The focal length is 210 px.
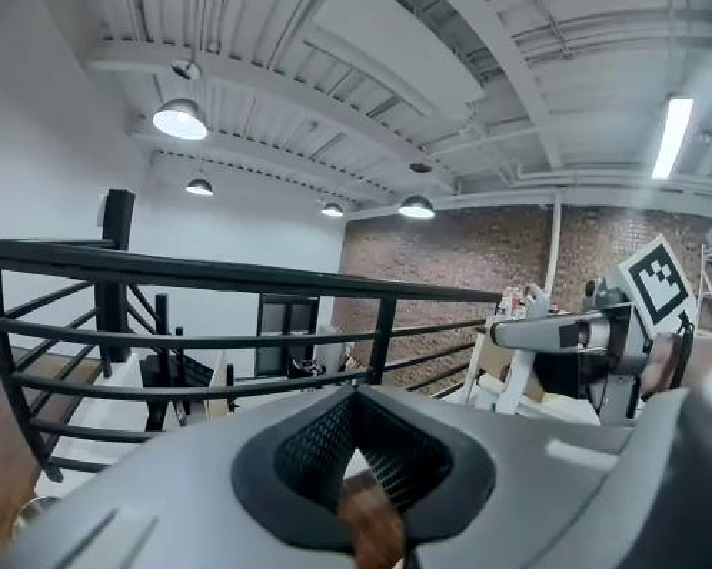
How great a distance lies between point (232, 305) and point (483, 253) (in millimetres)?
5775

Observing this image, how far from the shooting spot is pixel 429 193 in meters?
4.518

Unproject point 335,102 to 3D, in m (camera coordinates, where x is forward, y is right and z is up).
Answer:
(2.136, -0.235, 2.200)

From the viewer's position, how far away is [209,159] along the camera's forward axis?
4127 millimetres

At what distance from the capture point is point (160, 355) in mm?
2243

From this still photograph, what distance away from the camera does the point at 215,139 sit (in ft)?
9.619

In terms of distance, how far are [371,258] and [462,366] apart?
4.638 meters

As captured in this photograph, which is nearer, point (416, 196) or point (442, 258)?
point (416, 196)

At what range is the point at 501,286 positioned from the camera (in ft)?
10.268

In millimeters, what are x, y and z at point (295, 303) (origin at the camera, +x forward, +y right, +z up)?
(6504, -1878, -600)

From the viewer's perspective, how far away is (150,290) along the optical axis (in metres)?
3.742

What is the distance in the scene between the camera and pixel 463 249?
12.251ft

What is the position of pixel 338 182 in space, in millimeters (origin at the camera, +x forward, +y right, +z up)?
(4488, -385, 2262)

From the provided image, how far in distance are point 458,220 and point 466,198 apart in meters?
0.464

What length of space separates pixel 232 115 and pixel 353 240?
468.2cm

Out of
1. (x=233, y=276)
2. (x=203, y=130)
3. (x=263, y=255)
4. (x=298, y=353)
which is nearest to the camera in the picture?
(x=233, y=276)

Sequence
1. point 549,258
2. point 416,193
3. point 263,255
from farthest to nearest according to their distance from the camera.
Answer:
1. point 263,255
2. point 416,193
3. point 549,258

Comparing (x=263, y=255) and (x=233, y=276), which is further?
(x=263, y=255)

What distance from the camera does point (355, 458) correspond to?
918mm

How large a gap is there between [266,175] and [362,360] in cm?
563.8

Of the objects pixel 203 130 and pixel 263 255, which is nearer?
pixel 203 130

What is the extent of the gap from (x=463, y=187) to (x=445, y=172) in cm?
57.4

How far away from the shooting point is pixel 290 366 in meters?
6.085
